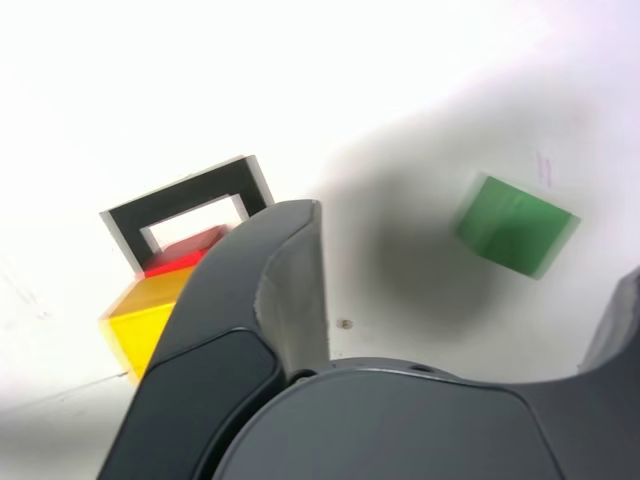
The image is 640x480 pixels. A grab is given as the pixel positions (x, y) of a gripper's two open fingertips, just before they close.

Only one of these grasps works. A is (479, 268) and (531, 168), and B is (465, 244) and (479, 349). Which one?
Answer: A

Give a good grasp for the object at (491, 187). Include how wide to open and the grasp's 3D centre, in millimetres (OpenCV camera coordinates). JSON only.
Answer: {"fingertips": [[430, 242], [566, 193]], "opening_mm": 84, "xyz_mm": [108, -13, 234]}

